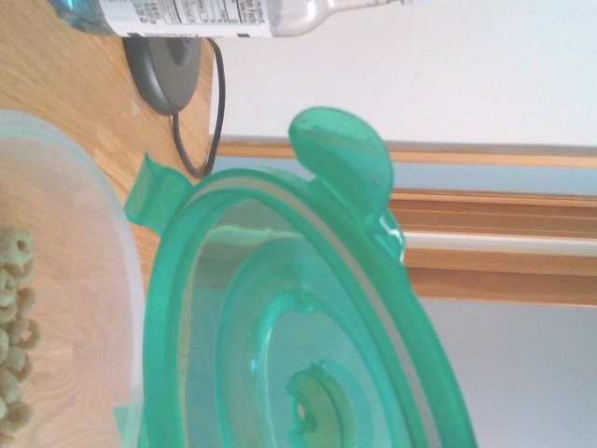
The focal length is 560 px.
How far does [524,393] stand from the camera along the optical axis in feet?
7.829

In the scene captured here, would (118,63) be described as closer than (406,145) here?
Yes

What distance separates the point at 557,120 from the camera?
3.204 feet

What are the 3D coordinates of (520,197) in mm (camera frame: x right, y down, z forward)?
(830, -82, 2148)

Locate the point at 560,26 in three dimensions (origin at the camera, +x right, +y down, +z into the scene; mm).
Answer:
(360, -267, 791)

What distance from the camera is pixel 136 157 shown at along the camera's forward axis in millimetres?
465

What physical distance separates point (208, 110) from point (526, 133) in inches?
24.09

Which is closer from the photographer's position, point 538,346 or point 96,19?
point 96,19

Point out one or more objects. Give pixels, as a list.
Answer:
- lid [308, 336]

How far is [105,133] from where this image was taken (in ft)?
1.342

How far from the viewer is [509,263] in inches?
96.15

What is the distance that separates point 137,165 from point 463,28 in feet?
1.774

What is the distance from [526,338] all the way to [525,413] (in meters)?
0.304

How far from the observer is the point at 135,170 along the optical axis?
0.465 m

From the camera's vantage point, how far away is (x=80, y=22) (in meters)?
0.343

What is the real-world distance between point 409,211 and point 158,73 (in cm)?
186.5

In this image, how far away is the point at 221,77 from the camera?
2.305 ft

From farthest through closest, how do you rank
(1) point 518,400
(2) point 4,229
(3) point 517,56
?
(1) point 518,400, (3) point 517,56, (2) point 4,229
